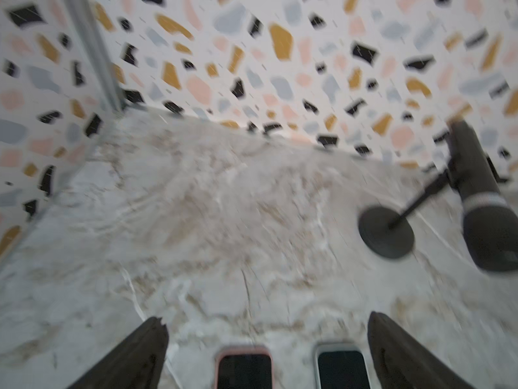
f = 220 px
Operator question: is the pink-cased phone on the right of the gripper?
No.
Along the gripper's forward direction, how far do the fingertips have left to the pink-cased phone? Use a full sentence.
Ignoring sideways offset, the pink-cased phone is ahead of the fingertips along the gripper's pointing direction by 0.118m.
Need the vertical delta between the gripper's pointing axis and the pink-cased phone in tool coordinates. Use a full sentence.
Viewed through the wrist-mounted camera, the pink-cased phone is displaced vertically from the gripper's boresight by 0.215m down.
